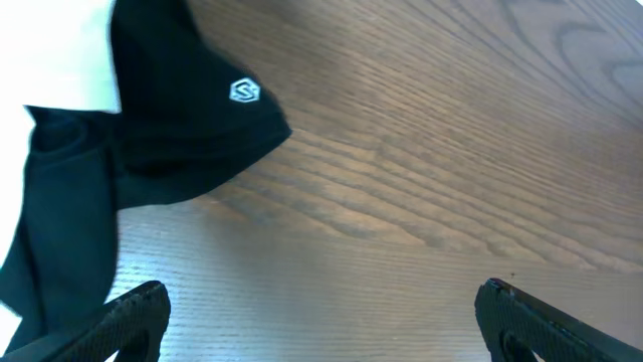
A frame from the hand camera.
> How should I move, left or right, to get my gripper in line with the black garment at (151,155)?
Hmm, left.
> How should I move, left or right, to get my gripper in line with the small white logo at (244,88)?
Hmm, left.
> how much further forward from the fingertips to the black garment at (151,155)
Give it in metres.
0.097 metres in the pointing direction.
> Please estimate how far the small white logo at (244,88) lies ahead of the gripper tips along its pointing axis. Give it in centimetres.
I'd say 14.1 centimetres.
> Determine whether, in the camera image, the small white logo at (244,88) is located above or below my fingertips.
In the camera image, the small white logo at (244,88) is above the fingertips.
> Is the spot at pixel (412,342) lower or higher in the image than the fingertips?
In the image, the spot at pixel (412,342) appears lower than the fingertips.
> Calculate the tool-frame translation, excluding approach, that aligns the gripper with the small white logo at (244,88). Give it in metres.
It's 0.050 metres left and 0.034 metres up.
